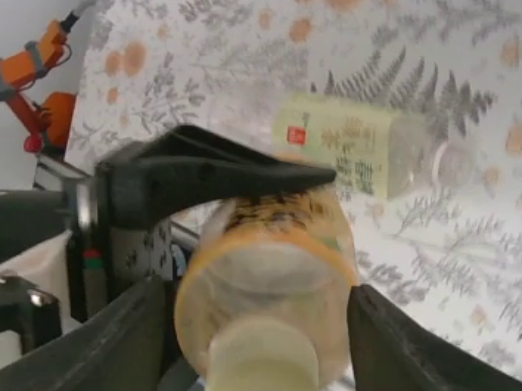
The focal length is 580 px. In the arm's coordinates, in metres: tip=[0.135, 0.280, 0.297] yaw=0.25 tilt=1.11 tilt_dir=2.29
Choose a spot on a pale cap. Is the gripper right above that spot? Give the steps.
Pale cap: pixel (260, 378)
Going straight down, the gripper lands at: (335, 288)
Gap right in the image ≈ 0.002 m
Gap up in the image ≈ -0.021 m
Image right, in the arm's axes = (cos(yaw), sin(yaw)) = (cos(0.25), sin(0.25)) = (0.969, 0.247)
Image up, in the arm's axes = (-sin(yaw), cos(yaw)) = (-0.247, 0.969)
Move = gap right × image right + gap up × image up = 0.002 × (0.969, 0.247) + (-0.021) × (-0.247, 0.969) = (0.007, -0.020) m
Goal = tip + move = (0.135, 0.280) + (0.007, -0.020) = (0.142, 0.260) m
Distance to move = √(0.007² + (-0.020)²) = 0.021 m
Lined up (within 0.02 m)? 0.021 ≥ 0.02, so no
